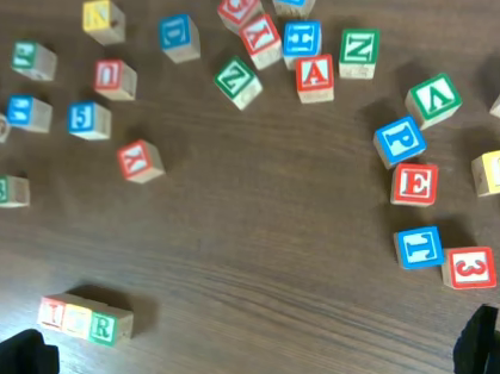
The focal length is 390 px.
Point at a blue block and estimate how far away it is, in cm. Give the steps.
Location: (301, 38)
Edge pixels: (283, 41), (320, 41)
Apparent size = 320 - 283 = 37 px
Physical size ≈ 3.2 cm
Depth = focal length * physical size / apparent size = 390 * 3.2 / 37 = 33.7 cm
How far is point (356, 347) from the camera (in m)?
0.338
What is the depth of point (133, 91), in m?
0.407
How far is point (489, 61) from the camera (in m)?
0.320
